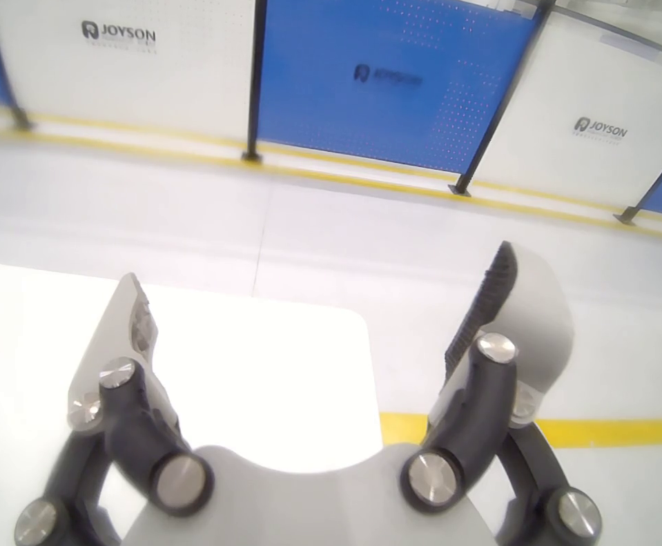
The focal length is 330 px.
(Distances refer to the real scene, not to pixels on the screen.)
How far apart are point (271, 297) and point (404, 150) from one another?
4.595 feet

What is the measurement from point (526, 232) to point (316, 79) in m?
1.540

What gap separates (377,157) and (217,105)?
1033mm

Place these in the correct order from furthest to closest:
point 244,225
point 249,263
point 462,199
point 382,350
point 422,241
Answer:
point 462,199, point 422,241, point 244,225, point 249,263, point 382,350

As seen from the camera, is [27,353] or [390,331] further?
[390,331]

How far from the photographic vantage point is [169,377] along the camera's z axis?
1.244 feet

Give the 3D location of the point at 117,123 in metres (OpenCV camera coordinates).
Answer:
(-1.316, -0.923, 1.918)

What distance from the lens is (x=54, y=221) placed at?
1357 millimetres

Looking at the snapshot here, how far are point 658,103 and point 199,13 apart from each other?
2757 millimetres

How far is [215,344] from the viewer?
420mm

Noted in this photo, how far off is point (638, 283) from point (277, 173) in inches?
85.39

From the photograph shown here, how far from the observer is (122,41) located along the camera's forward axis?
5.292 feet

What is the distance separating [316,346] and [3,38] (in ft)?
8.149

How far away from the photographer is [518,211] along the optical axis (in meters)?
2.179

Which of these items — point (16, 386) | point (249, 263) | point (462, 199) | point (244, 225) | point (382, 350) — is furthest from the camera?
point (462, 199)

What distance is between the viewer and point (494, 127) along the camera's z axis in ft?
6.625

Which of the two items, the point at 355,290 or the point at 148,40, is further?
the point at 148,40

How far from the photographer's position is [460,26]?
164.7 cm

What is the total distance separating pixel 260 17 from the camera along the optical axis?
5.193 feet

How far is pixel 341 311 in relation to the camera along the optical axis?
0.504 m

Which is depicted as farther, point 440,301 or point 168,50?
point 168,50

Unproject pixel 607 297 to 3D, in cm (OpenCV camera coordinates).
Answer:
(142.4, 12.8, 170.2)

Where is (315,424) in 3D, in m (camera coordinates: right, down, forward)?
(-0.017, 0.168, 0.376)
